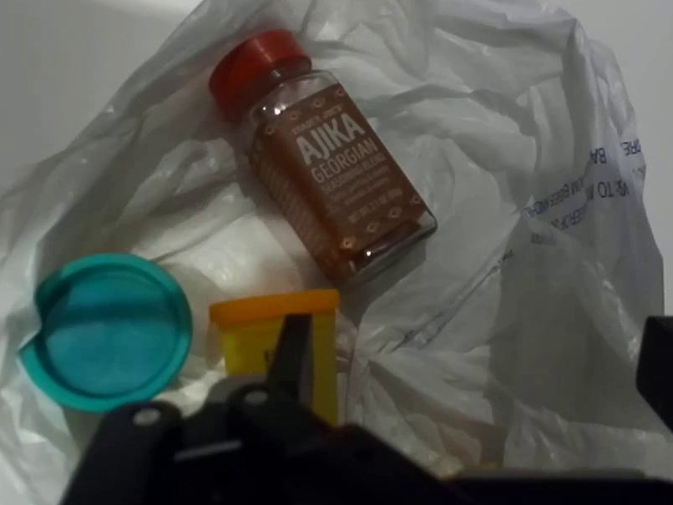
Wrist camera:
1. Quick one: is the teal cup at (110,331) under 0.06 m wide? Return a boolean.
True
2. Give me the depth of the bottle at (336,174).
~0.233 m
